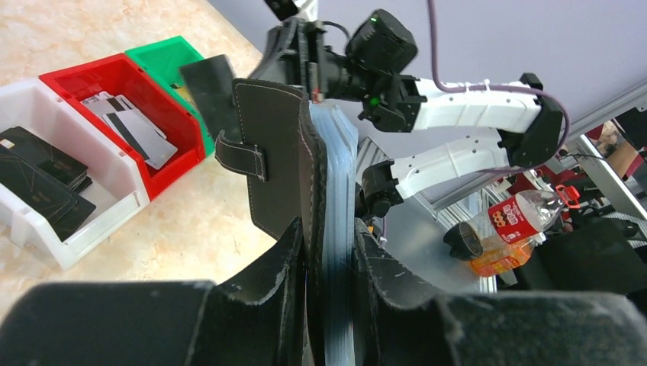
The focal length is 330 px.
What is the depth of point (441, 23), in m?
0.736
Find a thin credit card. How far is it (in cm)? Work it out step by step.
Position in the image: (23, 142)
Endpoints: (35, 165), (48, 143)
Apparent size = √((48 − 35)² + (165 − 143)²) = 26 px
Physical size ≈ 3.0 cm
Distance from the camera = focal length × physical size ÷ apparent size = 330 × 3.0 ÷ 26 = 38.1 cm
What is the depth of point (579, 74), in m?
0.708
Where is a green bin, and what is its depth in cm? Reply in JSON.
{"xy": [169, 53], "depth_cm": 54.4}
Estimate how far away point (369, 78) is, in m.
0.437
